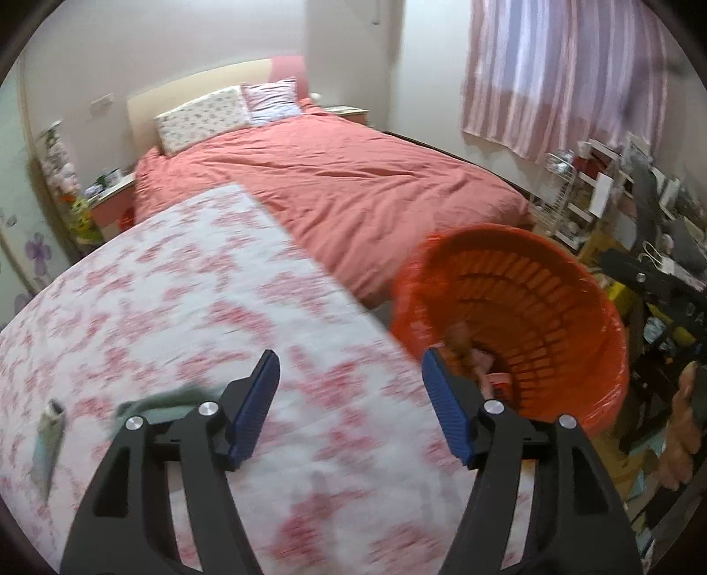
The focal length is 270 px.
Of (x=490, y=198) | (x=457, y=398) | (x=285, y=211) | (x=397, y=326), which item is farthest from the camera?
(x=490, y=198)

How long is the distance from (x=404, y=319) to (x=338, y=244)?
18.52 inches

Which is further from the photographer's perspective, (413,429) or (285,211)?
(285,211)

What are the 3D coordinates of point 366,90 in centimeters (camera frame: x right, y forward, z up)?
(14.6, 226.0, 206.3)

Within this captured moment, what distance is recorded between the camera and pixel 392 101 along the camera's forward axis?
248.5 cm

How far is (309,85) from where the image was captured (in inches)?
74.83

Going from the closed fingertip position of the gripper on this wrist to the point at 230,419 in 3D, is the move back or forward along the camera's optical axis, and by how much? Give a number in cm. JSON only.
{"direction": "back", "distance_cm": 5.9}

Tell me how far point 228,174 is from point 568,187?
6.680ft

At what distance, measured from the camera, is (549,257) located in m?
0.289

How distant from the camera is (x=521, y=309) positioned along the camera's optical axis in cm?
35.1

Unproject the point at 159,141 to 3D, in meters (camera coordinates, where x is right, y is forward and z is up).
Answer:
(-1.370, 1.348, 1.049)

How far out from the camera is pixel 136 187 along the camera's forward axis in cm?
107.5

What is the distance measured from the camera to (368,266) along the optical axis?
61.8 centimetres

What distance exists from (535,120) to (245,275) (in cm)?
231.2

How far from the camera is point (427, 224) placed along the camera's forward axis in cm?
71.6

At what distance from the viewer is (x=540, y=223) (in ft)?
5.416

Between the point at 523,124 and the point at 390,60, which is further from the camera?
the point at 390,60

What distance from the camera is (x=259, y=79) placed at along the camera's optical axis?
1.543m

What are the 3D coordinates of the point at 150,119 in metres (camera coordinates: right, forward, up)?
(-1.402, 1.208, 1.185)

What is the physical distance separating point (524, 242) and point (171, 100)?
85.14 inches

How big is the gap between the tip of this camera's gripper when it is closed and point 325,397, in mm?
46

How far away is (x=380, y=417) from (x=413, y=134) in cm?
304.8

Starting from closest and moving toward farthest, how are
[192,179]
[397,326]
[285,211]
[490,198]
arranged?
[397,326] → [285,211] → [490,198] → [192,179]

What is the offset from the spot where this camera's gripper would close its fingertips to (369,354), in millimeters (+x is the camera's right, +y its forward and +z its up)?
(12, 50, -9)

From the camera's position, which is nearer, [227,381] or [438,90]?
[227,381]

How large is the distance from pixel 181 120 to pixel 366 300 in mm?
1795

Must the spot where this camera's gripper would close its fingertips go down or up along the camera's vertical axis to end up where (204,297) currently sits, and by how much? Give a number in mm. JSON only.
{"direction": "up", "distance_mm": 28}
